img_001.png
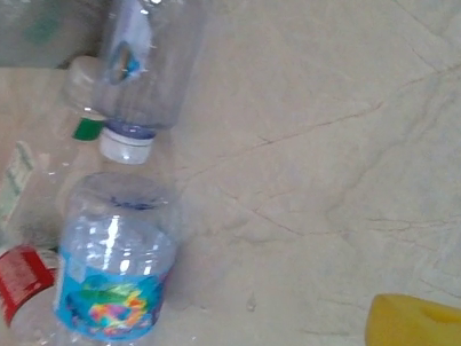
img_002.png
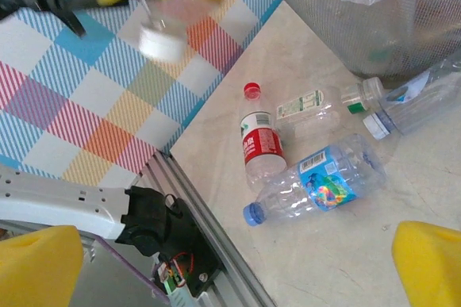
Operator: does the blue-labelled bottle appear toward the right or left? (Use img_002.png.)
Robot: right
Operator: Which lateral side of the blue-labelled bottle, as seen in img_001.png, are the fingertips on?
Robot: right
